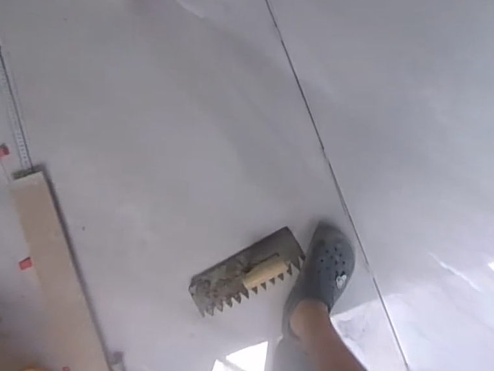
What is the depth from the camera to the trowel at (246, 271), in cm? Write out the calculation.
Edge pixels: (193, 301), (299, 244)
Physical size across the line of sight ≈ 27.7 cm
Size in pixels = √((299 - 193)² + (301 - 244)²) = 120 px
Focal length ≈ 420 px
Depth = focal length · physical size / size in pixels = 420 · 27.7 / 120 = 97.0 cm
